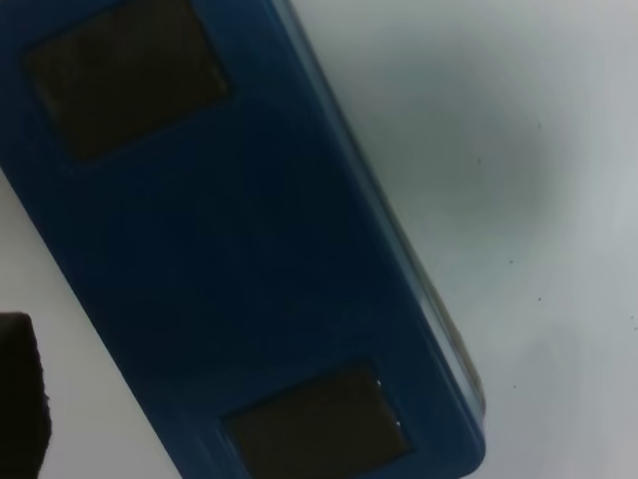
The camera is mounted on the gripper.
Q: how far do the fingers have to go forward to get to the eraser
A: Close to 0.033 m.
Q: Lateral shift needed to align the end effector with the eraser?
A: It's 0.031 m left.
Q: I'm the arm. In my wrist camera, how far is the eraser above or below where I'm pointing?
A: Nudge it 0.015 m up.
